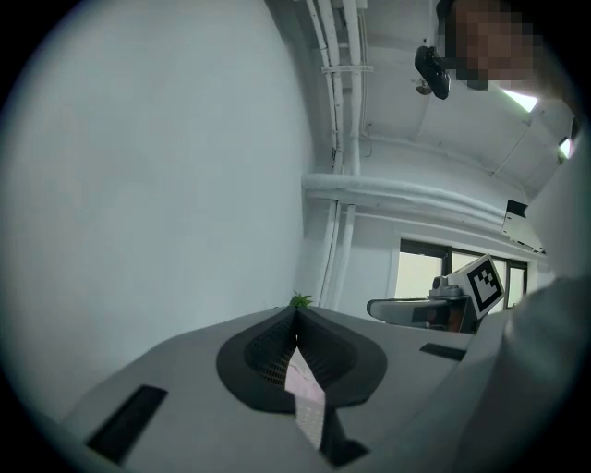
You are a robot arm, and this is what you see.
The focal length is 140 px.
Operator: Is the separation between the point at column 331, row 171 and the camera under 0.81 m?
1. Yes
2. No
Robot: 2.
Operator: Along the viewing direction, how far away is the point at column 201, row 131?
1. 0.351 m
2. 0.165 m
Robot: 1.
Operator: closest to cam between the point at column 391, row 251 and the point at column 172, row 269?
1. the point at column 172, row 269
2. the point at column 391, row 251
Robot: 1.
Operator: Does the gap between the lens and the point at column 375, row 154 exceed 0.7 m?
1. No
2. Yes
Robot: 2.
Operator: Could you estimate how far the point at column 214, row 316 is from the camera?
1. 0.999 m
2. 0.519 m
Robot: 2.
